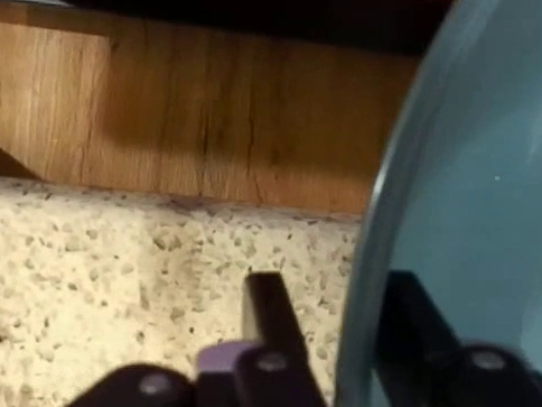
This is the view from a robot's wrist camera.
Operator: Which is closer to the camera if you compare the spot at pixel column 334, row 327 and the spot at pixel column 245, row 51?
Robot: The spot at pixel column 334, row 327, by the look of it.
Operator: Which is closer to the camera if you compare the spot at pixel column 360, row 403 and the spot at pixel column 402, row 58?
Robot: The spot at pixel column 360, row 403, by the look of it.
Operator: How far away from the viewer does the spot at pixel column 174, row 150 sit? Report lengths in inches.
Robot: The camera is 43.5 in from the spot at pixel column 174, row 150.
Operator: How far is the spot at pixel column 245, row 51 located from the spot at pixel column 334, row 327? Report lengths in inches.
Robot: Somewhere around 34.8 in.
